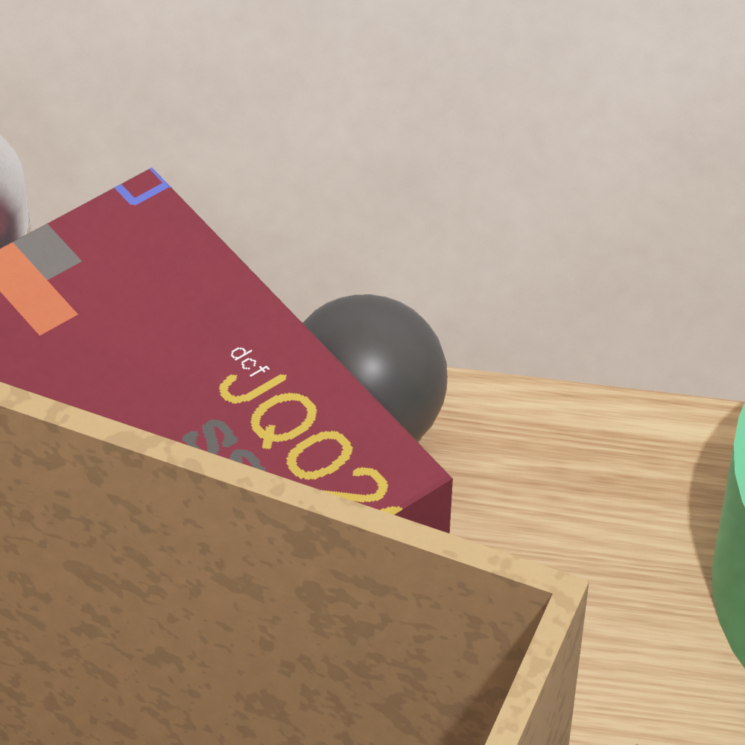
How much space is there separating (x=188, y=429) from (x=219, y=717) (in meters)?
0.141

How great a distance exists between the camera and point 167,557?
0.463 m

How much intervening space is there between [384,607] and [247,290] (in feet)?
0.692

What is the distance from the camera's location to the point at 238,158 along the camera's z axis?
1.205 metres

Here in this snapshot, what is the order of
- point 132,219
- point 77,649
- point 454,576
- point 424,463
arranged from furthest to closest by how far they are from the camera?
point 132,219 → point 424,463 → point 77,649 → point 454,576

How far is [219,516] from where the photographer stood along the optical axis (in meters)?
0.449

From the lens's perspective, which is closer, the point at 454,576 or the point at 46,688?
the point at 454,576

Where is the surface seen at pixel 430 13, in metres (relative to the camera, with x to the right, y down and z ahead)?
(0.022, -0.137, 1.126)

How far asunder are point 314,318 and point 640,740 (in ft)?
0.412

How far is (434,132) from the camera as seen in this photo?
1.177 meters

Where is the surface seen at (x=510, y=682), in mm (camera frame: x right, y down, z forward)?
(21, 47, 451)

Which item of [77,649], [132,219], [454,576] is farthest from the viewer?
[132,219]

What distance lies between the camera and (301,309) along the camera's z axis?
127.4 cm

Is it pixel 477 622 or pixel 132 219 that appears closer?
pixel 477 622

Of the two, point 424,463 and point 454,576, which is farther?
point 424,463

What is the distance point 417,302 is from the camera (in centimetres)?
126.0

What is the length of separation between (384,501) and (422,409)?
8.4cm

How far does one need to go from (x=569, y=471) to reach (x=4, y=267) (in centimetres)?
15.2

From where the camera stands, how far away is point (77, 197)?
4.061ft

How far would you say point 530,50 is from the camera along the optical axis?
1.134m

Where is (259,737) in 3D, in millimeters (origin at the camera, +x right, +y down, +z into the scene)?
(-19, 61, 494)

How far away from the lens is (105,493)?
1.497ft

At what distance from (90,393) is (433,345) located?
0.336 feet
